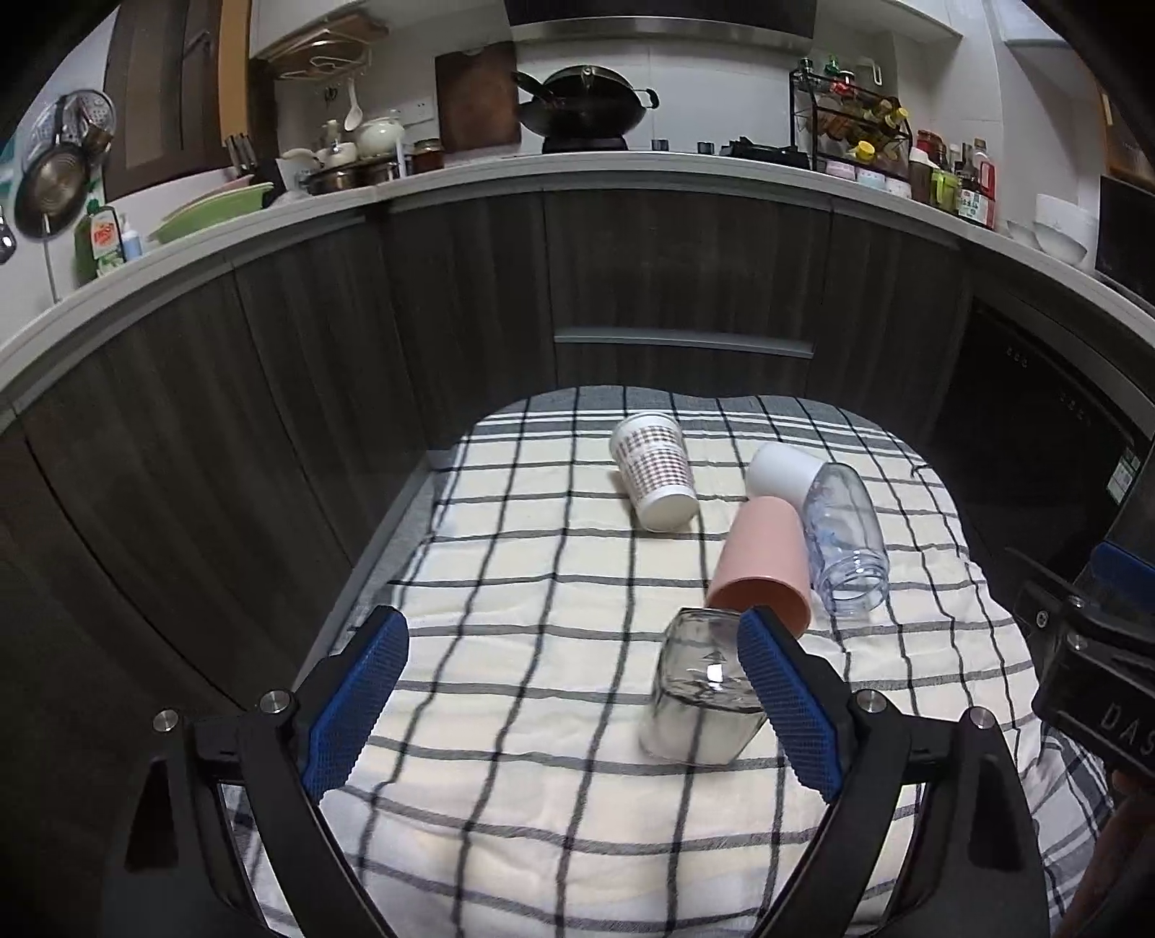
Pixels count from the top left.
Prompt: If you faced the camera, which of your ears, left or right, would be farther from the pink cup seen at <764, 568>?
Response: right

Prompt: To hide the pink cup seen at <764, 568>, which half of the photo should you cover, the left or right?
Response: right

